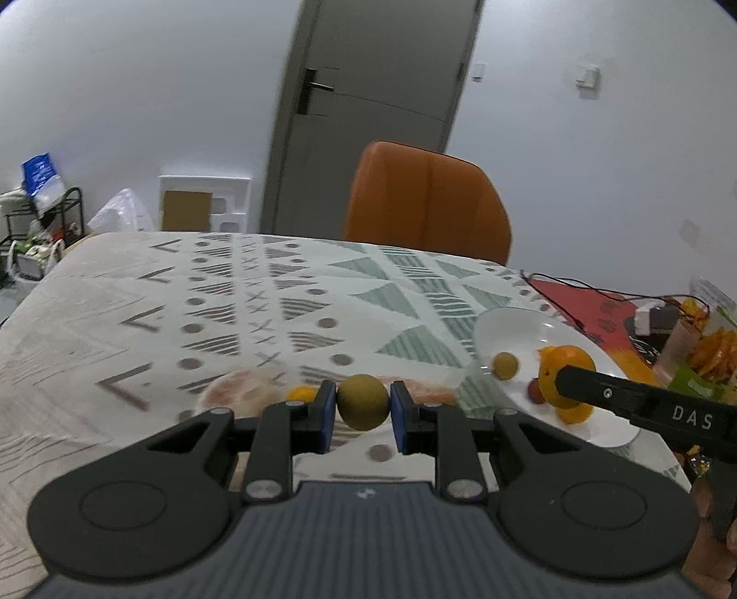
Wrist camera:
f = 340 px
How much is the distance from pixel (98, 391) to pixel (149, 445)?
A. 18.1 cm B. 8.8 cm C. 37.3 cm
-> A.
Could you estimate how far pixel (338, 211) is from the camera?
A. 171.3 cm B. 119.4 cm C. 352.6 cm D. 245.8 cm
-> A.
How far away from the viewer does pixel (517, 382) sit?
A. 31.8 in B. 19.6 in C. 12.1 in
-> C.
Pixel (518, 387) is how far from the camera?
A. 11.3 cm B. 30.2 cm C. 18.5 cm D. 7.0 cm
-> B.
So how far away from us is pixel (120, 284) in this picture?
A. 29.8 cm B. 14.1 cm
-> A.
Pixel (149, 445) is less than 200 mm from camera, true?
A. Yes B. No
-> A.
